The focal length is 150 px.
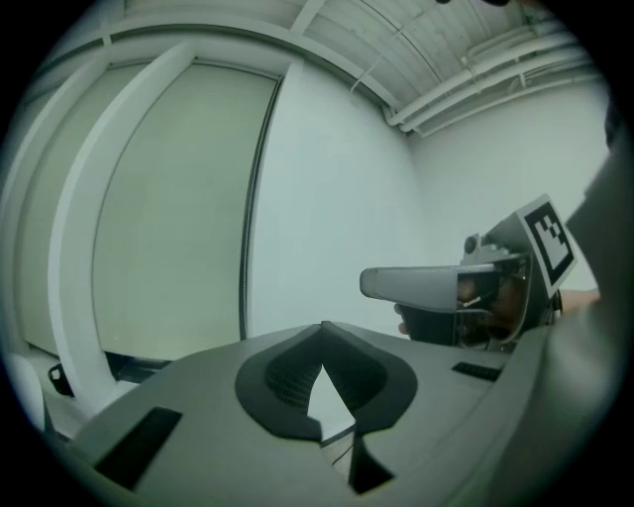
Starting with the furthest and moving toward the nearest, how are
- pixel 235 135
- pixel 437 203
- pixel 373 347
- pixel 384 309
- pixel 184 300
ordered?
pixel 437 203 > pixel 384 309 > pixel 235 135 > pixel 184 300 > pixel 373 347

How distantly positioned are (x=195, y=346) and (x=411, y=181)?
1.80 metres

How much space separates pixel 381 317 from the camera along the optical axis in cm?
75.4

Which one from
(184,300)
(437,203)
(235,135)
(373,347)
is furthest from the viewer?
(437,203)

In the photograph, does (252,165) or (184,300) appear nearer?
(184,300)

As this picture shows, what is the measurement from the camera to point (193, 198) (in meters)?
0.48

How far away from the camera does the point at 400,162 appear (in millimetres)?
1054

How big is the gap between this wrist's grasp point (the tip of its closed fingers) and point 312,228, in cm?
47.4

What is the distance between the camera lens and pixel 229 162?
56.1 cm

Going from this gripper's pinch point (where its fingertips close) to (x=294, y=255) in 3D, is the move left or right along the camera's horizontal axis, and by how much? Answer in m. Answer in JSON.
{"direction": "left", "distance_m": 0.086}

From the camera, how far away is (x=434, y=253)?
3.688 feet

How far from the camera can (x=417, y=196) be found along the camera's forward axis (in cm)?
115.2

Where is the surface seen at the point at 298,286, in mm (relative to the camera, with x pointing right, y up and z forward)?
(-64, -122, 513)

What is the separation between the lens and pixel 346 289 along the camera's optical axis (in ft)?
2.07

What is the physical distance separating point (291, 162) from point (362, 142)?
577 mm

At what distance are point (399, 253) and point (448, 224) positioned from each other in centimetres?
65.2

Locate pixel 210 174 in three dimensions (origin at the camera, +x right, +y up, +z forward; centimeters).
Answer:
(-45.6, 33.2, 51.7)

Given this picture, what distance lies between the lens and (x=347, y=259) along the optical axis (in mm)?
644

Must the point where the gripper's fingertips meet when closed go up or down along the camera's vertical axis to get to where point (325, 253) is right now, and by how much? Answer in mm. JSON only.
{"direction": "up", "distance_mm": 50}

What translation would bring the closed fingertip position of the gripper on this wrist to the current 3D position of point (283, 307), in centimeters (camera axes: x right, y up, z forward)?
(-12.0, -13.3, 36.8)

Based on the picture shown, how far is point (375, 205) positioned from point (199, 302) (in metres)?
0.96

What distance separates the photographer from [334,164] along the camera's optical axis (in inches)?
25.59

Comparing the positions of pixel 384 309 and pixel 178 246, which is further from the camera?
pixel 384 309

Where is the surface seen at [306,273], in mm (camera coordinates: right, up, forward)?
(-38, -79, 534)

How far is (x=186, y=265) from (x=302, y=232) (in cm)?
46.6

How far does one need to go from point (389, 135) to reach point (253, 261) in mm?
1474

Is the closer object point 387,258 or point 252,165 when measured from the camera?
point 252,165
